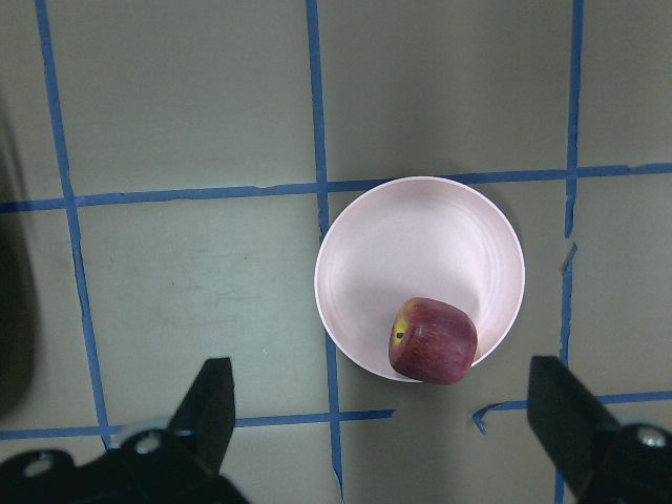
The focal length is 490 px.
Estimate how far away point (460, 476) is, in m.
0.528
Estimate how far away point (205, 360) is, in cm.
49.6
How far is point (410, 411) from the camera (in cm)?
51.2
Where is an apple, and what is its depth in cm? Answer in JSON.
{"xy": [433, 338], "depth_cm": 41.3}
